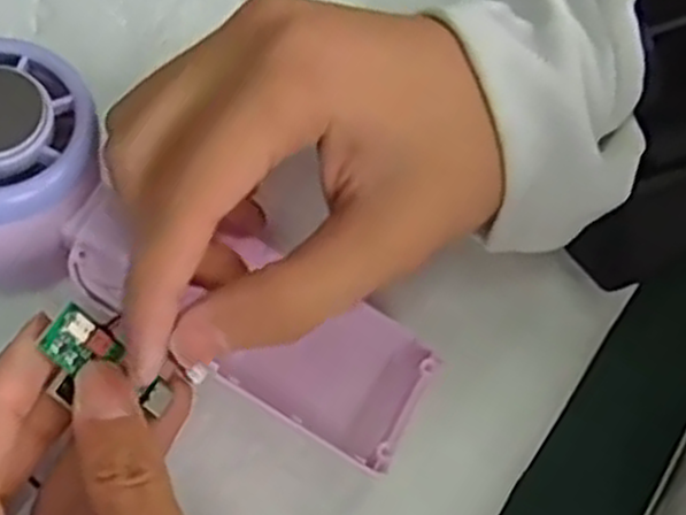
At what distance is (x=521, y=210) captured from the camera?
10.41 inches

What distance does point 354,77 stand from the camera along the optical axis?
0.22 metres

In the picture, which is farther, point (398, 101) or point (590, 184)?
point (590, 184)

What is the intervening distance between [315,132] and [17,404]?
9.9 centimetres

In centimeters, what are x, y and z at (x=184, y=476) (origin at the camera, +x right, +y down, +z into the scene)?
(-4.6, 6.3, 26.4)

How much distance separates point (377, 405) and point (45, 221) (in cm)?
10.7

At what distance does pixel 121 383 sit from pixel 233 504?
2.18 inches

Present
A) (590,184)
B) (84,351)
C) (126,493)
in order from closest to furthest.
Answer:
(126,493), (84,351), (590,184)

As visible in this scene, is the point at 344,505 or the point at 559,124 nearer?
the point at 559,124

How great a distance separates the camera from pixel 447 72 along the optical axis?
241 mm

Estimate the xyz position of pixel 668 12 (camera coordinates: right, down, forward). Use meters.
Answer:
(0.093, -0.070, 0.270)

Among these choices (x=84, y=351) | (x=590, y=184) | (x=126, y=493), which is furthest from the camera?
(x=590, y=184)

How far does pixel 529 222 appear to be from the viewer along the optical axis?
268mm

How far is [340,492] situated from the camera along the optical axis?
0.27m

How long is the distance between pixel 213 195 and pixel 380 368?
0.08m

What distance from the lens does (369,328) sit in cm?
26.8

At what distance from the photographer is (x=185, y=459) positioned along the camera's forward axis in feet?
0.87

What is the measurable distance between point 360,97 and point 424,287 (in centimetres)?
9.2

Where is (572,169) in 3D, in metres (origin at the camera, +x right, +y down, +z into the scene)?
(0.062, -0.024, 0.254)

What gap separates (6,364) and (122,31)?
142 millimetres

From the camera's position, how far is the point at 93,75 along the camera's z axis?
308 millimetres

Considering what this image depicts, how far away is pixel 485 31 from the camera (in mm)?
252
